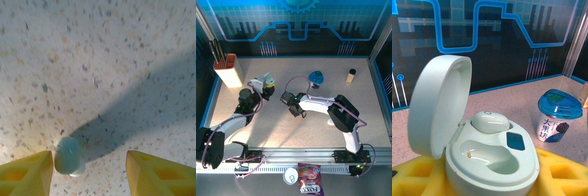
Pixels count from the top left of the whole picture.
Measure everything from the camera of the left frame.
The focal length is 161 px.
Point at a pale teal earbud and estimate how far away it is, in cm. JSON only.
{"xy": [68, 155], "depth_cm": 9.2}
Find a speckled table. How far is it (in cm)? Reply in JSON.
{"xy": [86, 61], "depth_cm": 9.7}
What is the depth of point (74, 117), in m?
0.101
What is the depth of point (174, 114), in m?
0.119
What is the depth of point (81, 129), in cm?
10.3
